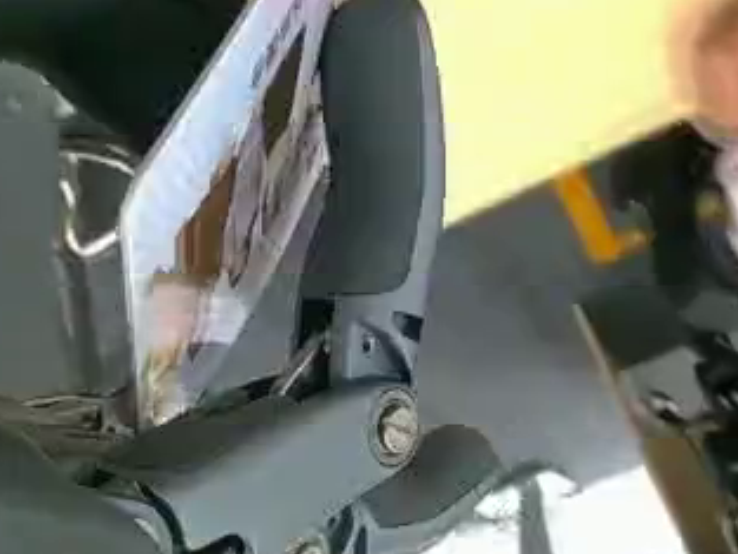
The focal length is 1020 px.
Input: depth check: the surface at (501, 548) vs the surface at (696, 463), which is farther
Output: the surface at (501, 548)
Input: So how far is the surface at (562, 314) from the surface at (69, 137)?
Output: 150cm
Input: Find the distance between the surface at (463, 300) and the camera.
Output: 245cm
